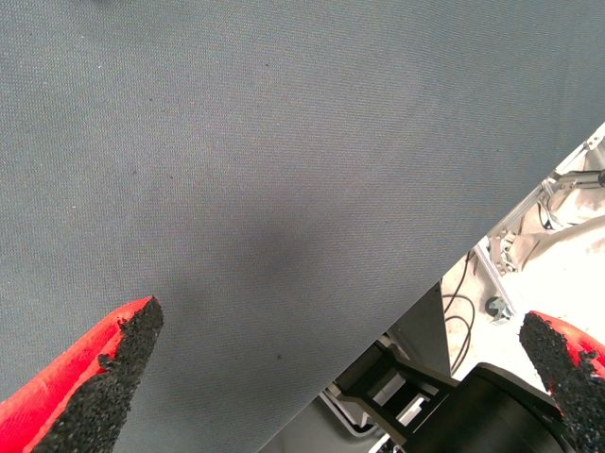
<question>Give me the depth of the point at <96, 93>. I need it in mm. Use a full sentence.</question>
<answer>The range from the camera to the point at <96, 93> is 132 mm.</answer>
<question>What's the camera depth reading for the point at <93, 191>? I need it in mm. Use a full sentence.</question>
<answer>The point at <93, 191> is at a depth of 134 mm.</answer>
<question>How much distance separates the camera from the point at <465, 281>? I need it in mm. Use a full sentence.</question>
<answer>Looking through the camera, the point at <465, 281> is about 1155 mm away.</answer>
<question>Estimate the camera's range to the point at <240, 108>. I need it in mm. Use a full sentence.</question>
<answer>The distance from the camera to the point at <240, 108> is 151 mm.</answer>
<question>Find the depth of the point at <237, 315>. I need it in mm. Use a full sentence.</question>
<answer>The camera is separated from the point at <237, 315> by 154 mm.</answer>
